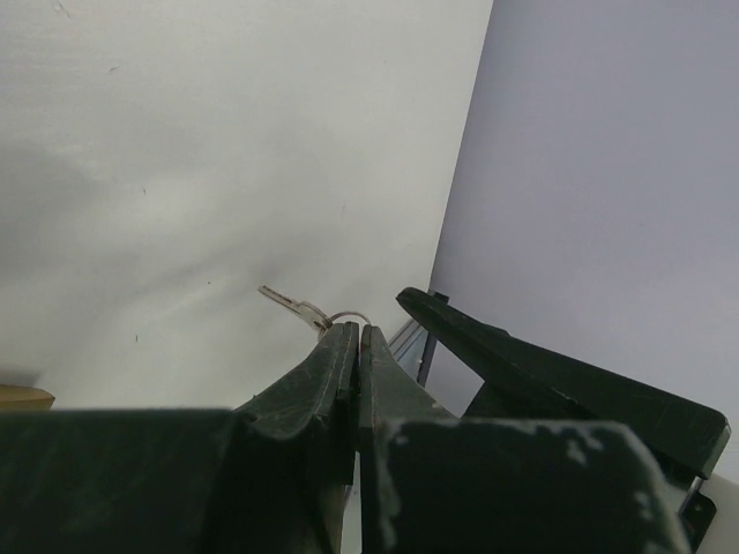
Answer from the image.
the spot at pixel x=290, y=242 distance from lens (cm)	29.8
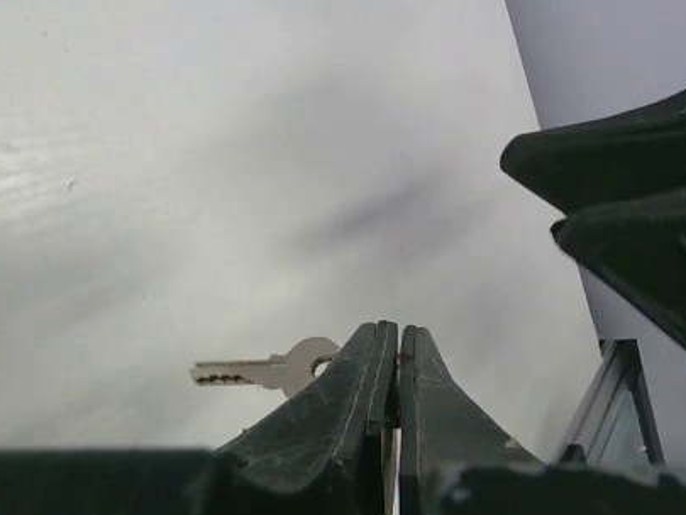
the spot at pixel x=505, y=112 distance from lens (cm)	56.5
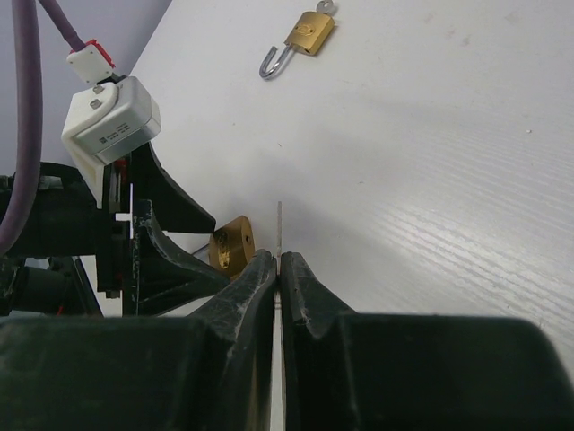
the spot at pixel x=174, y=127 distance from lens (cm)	49.4
